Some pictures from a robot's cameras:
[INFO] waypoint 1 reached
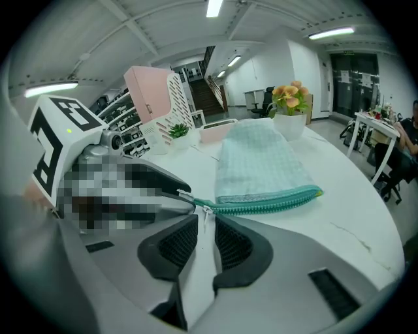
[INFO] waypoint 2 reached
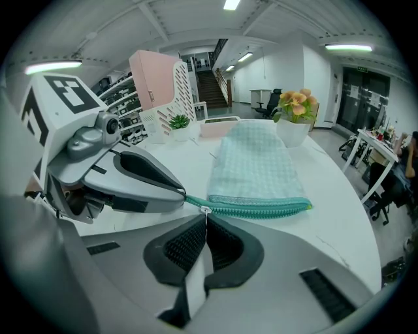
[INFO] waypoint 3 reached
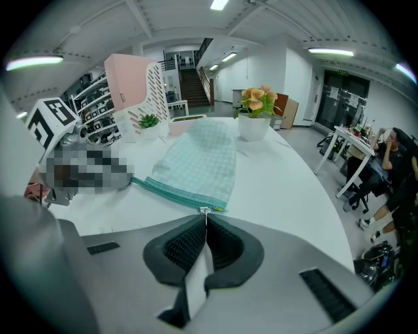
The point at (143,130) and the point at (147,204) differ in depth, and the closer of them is the point at (147,204).
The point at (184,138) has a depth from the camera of 0.204 m.
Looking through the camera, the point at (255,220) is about 0.104 m away.
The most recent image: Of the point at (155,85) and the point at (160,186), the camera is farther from the point at (155,85).
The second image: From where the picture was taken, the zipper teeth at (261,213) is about 0.096 m away.
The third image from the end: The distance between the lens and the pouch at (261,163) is 0.140 m.
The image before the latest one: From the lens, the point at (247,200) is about 0.107 m away.
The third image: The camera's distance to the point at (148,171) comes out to 0.188 m.
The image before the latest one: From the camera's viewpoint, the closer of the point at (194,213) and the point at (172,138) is the point at (194,213).
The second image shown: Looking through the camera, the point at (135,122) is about 2.282 m away.
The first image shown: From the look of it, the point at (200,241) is 0.095 m from the camera.
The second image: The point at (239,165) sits 0.149 m from the camera.
